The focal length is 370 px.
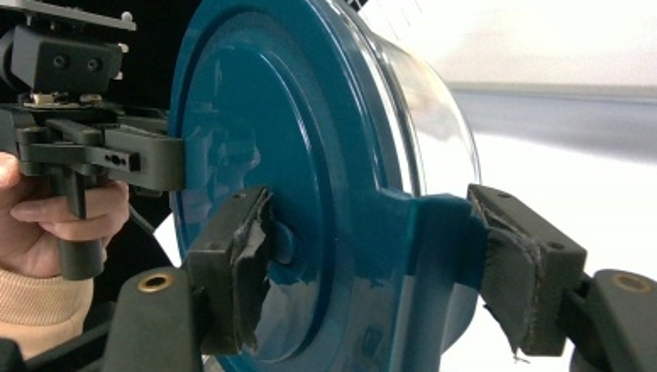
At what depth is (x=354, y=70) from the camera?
0.246 ft

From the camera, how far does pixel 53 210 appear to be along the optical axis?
0.681ft

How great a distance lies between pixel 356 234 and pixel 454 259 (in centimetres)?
2.0

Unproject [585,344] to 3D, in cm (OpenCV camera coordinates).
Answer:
(4.3, 2.7, 6.0)

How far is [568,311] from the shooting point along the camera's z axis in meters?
0.063

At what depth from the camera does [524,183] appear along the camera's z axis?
0.769ft

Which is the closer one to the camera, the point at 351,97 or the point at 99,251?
the point at 351,97

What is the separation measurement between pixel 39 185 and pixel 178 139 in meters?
0.102

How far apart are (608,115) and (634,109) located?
13 mm

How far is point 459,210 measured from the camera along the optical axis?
0.065 meters

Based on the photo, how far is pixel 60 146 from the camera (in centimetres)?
16.4

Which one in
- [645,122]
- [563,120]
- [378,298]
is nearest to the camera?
[378,298]

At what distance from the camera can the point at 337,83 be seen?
77mm

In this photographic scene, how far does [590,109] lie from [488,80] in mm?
80

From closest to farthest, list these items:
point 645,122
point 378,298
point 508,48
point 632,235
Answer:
1. point 378,298
2. point 632,235
3. point 645,122
4. point 508,48

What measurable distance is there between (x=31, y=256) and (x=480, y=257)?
0.277 m

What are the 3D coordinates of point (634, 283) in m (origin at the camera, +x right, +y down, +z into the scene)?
(0.052, 0.016, 0.060)

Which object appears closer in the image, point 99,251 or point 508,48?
point 99,251

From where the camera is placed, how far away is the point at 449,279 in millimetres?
67

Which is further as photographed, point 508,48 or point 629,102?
point 508,48

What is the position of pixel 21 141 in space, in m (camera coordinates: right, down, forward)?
(-0.134, -0.020, 0.162)

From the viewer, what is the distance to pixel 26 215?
0.678 feet
